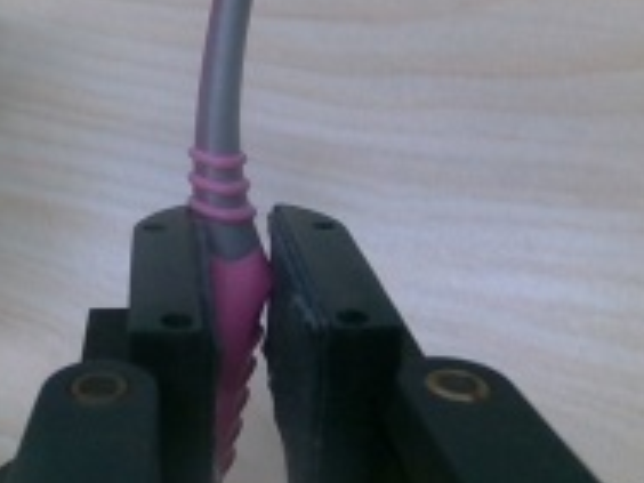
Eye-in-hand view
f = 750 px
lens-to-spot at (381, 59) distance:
199 millimetres
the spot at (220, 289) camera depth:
100 millimetres
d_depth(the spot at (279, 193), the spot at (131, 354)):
116 millimetres
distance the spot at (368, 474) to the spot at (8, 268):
135 millimetres
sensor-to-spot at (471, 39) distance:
200 millimetres
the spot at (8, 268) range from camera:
186 millimetres
